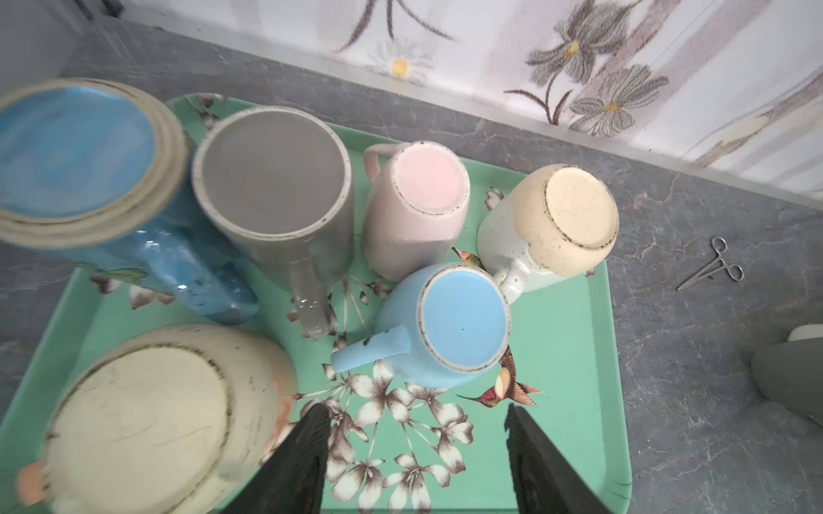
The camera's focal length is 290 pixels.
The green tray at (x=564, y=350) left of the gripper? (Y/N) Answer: N
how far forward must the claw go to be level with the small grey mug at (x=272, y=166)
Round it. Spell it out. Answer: Nine centimetres
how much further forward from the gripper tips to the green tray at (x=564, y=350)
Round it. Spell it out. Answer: Fifteen centimetres
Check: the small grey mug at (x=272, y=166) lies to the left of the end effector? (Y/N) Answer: Y
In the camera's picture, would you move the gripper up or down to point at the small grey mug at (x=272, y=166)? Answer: Up
